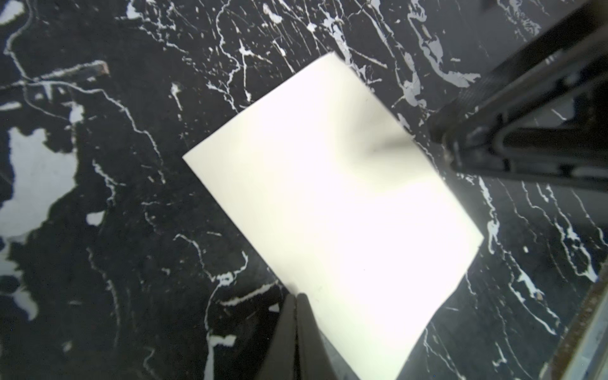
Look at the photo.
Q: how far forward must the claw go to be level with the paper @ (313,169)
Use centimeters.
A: 4.3 centimeters
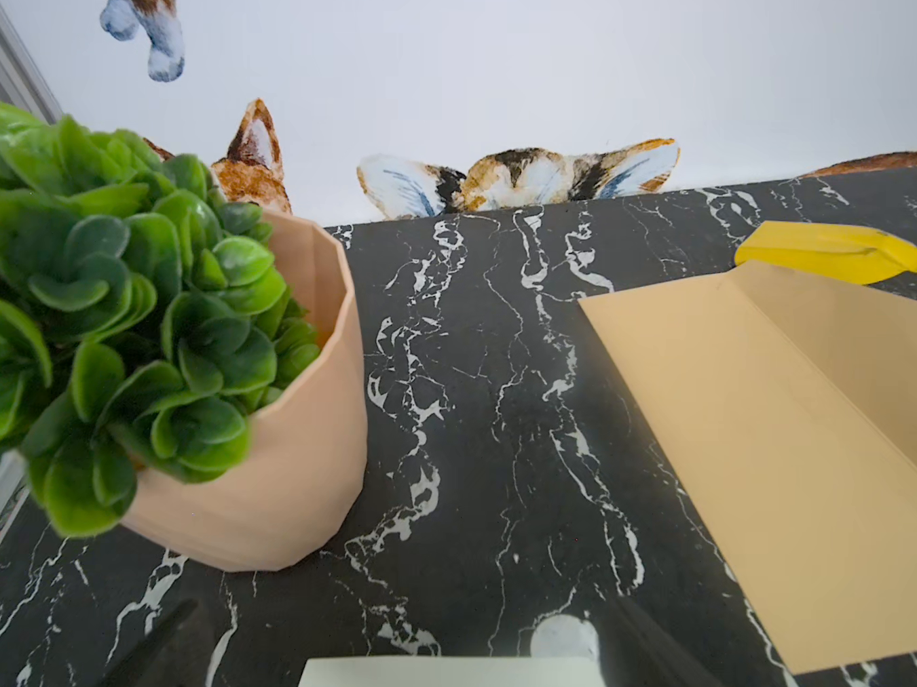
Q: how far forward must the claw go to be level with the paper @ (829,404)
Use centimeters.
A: 15.2 centimeters
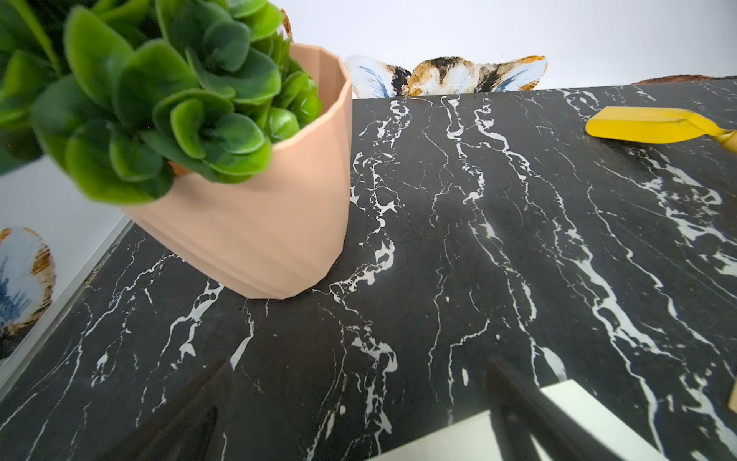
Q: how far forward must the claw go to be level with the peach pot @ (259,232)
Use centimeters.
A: 4.2 centimeters
